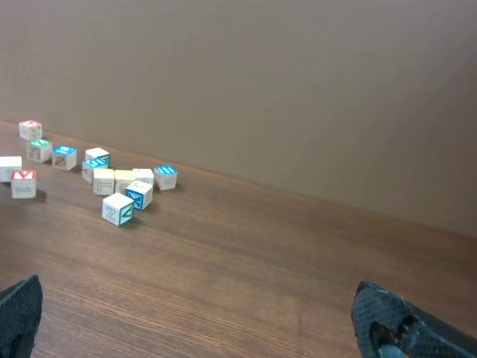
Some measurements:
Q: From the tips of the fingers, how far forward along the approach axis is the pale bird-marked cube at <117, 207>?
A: Around 29.4 centimetres
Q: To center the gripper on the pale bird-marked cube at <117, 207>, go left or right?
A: Left
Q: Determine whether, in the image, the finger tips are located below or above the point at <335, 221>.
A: Below
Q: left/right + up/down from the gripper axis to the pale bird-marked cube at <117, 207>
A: Left 10.6 centimetres; down 13.8 centimetres
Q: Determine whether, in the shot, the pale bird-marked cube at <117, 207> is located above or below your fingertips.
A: Above
